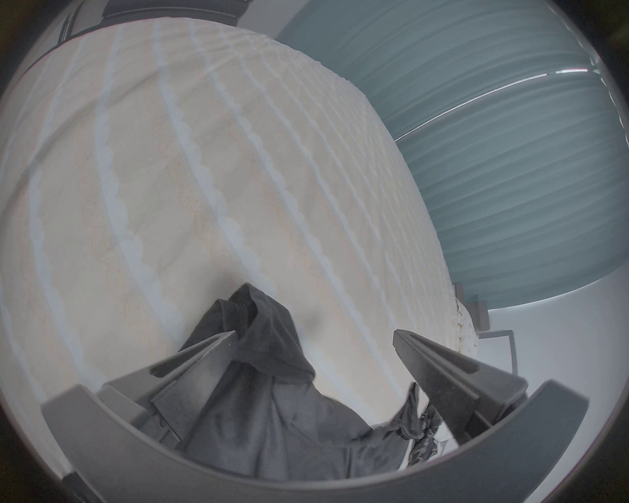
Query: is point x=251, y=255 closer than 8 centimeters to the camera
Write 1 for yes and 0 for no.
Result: 0
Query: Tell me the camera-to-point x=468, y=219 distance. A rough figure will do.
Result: Its depth is about 99 centimeters.
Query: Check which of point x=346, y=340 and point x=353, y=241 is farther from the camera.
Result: Point x=353, y=241 is the farther one.
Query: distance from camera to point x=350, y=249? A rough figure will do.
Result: Approximately 24 centimeters.
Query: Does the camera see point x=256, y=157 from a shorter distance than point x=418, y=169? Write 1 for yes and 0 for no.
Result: 1
